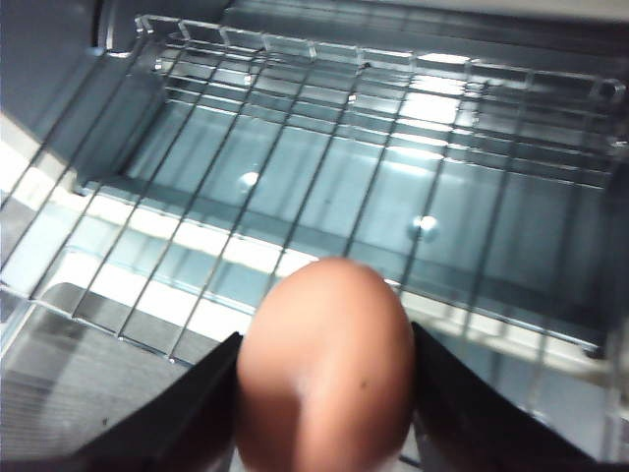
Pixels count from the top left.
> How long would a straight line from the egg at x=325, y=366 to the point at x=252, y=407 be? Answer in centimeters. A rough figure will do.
About 2 centimeters apart.
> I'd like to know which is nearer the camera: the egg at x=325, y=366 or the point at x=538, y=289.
Going with the egg at x=325, y=366.
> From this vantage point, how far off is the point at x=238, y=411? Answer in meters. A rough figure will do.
Close to 0.10 meters.
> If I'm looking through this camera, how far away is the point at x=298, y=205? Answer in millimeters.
About 242 millimeters.
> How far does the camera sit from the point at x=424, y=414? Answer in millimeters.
Depth: 96 millimeters.
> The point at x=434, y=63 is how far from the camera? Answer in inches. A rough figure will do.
Close to 10 inches.
